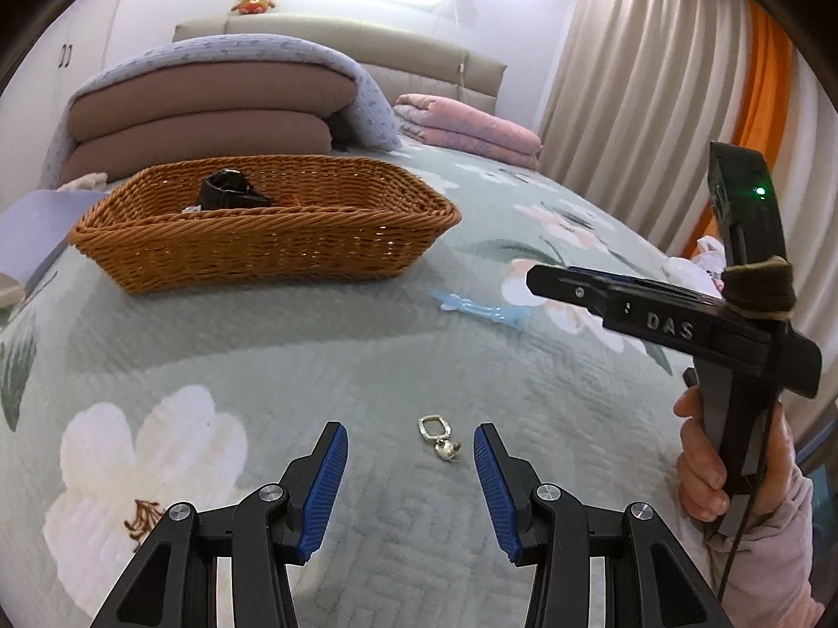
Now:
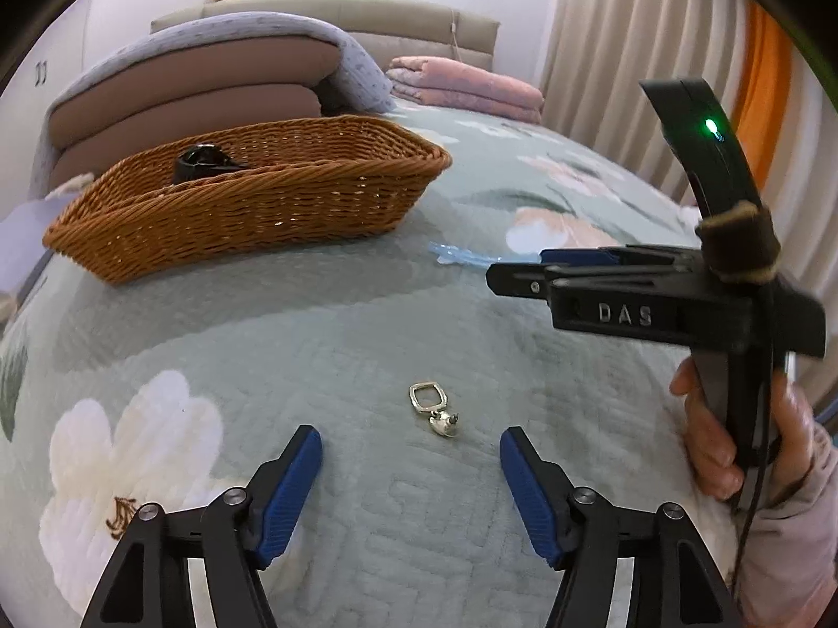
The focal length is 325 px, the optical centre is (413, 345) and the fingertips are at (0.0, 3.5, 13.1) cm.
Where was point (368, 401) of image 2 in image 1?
[381, 427]
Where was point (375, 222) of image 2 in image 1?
[386, 267]
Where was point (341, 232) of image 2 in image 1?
[355, 273]
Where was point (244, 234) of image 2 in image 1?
[266, 264]
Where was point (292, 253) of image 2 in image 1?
[310, 288]
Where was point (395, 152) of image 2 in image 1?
[407, 201]
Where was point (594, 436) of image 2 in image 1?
[577, 467]
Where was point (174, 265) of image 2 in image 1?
[196, 284]
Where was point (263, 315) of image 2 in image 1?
[285, 344]
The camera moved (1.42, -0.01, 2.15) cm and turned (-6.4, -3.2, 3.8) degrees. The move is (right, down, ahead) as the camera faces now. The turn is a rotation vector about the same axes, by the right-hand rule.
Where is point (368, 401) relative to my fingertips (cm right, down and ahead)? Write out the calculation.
Same point in image 1: (381, 427)
Lens distortion: small
Without the rotation = (381, 427) rotated by (6.4, 3.2, -3.8) degrees = (404, 390)
Disparity in x = 404 − 368 = 36 px
Pixels from centre = 404 − 413 = -9 px
Depth = (focal length × move right − pixels from centre × move ahead) ÷ disparity = (325 × 1.42 − (-9) × 2.15) ÷ 36 = (461.5 − (-19.35)) ÷ 36 = 480.85 ÷ 36 = 13.4 cm
Right of the camera = (x − centre x) × depth ÷ focal length = (368 − 413) × 13.4 ÷ 325 = -1.9 cm
Down from the camera = (y − centre y) × depth ÷ focal length = (401 − 345) × 13.4 ÷ 325 = 2.3 cm
Offset = (right, down, depth) − fingertips = (-1.9, 2.3, 13.4) − (0.0, 3.5, 13.1) = (-1.9, -1.2, 0.3) cm
Between the fingers? maybe
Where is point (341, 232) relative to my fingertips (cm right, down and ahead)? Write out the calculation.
Same point in image 1: (355, 273)
Lens distortion: too large to triangulate
Depth by eye ≈ 20.5 cm
Right of the camera ≈ -4.8 cm
Down from the camera ≈ -7.6 cm
Offset = (right, down, depth) − fingertips = (-4.8, -7.6, 20.5) − (0.0, 3.5, 13.1) = (-4.8, -11.1, 7.4) cm
Between the fingers? no
